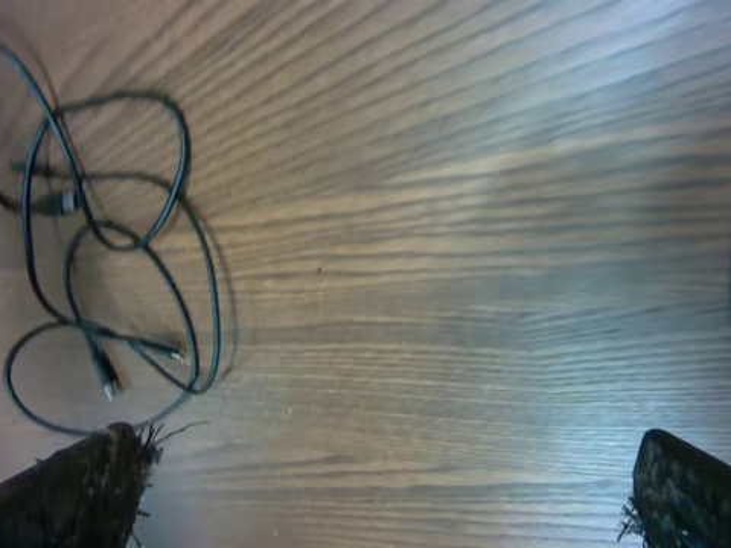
Q1. Say how far the point at <89, 329> is from the point at <44, 428>.
A. 414 millimeters
B. 195 millimeters
A1. B. 195 millimeters

Q2. Determine whether the point at <443, 280> is located at a distance greater than 100 millimeters from the camera.
A. No
B. Yes
A2. B. Yes

Q3. Depth estimate for the point at <89, 329>, please.
A. 865 millimeters
B. 422 millimeters
A3. B. 422 millimeters

Q4. How far is the point at <44, 428> from me, looking through this camera?
A. 281 millimeters
B. 537 millimeters
A4. B. 537 millimeters

Q5. hey which is further back, the point at <156, 486> or the point at <217, 455>
A. the point at <156, 486>
B. the point at <217, 455>
A5. A. the point at <156, 486>

Q6. Work out whether the point at <248, 194> or the point at <12, 26> is the more distant one.
A. the point at <12, 26>
B. the point at <248, 194>
A6. A. the point at <12, 26>

Q7. How far is the point at <156, 486> from the point at <248, 194>?
A. 169 millimeters
B. 319 millimeters
C. 602 millimeters
D. 89 millimeters
A7. B. 319 millimeters

